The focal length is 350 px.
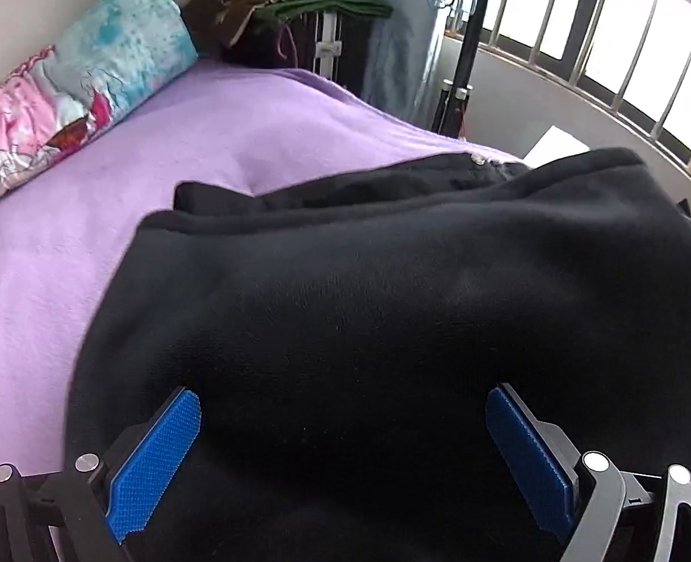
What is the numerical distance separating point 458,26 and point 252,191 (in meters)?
0.84

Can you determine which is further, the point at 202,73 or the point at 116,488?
the point at 202,73

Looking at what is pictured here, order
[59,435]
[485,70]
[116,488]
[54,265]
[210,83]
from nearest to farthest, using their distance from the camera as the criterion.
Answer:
[116,488]
[59,435]
[54,265]
[210,83]
[485,70]

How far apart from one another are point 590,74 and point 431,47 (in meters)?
0.46

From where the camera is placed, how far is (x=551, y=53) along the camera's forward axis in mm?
704

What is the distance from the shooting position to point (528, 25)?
2.265ft

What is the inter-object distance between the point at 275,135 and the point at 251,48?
0.39 m

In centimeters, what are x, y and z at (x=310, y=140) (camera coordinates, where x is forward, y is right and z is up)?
(47.8, -4.9, 20.4)

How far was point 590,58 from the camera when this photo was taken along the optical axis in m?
0.64

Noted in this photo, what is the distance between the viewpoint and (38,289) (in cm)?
32.1

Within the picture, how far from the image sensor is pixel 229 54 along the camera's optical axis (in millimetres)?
697

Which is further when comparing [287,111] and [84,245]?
[287,111]

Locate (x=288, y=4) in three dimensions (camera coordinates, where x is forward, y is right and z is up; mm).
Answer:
(594, -124, 618)

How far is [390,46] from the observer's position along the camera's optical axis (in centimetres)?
82.7

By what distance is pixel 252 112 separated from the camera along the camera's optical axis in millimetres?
547

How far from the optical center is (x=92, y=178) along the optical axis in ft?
1.49

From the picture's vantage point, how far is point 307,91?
2.004 feet

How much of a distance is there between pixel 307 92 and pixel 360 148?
0.807 feet

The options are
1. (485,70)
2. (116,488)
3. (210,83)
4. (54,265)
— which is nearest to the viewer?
(116,488)

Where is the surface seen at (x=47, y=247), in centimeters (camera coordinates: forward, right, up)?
(36.3, -42.2, 5.4)

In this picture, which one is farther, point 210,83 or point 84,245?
point 210,83

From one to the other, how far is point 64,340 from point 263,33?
0.72 metres

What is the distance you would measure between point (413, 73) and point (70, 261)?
0.94m
